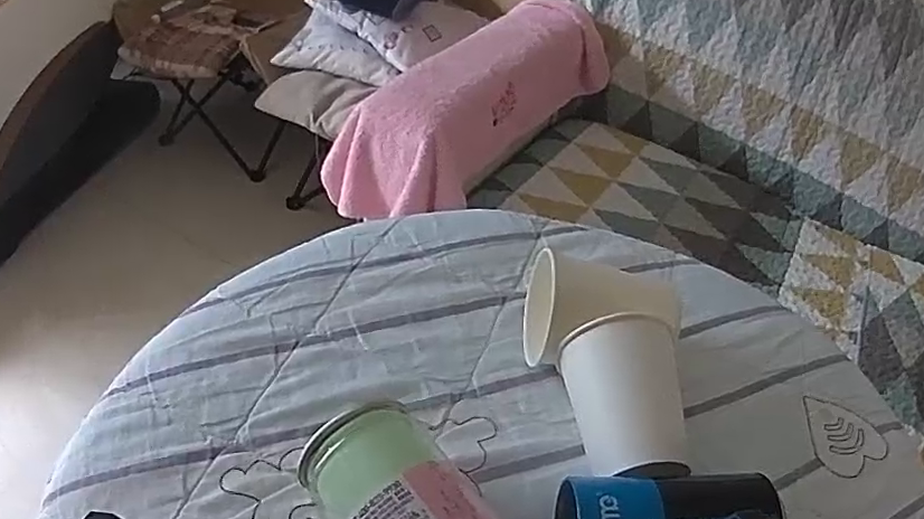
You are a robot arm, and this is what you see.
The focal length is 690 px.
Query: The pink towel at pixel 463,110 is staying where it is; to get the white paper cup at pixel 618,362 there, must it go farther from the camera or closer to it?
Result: Farther.
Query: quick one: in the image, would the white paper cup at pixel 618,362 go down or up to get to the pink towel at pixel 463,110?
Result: Up.
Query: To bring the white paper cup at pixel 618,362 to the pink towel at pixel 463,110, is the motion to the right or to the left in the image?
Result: Left.
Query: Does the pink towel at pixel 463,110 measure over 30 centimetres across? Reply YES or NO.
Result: NO.
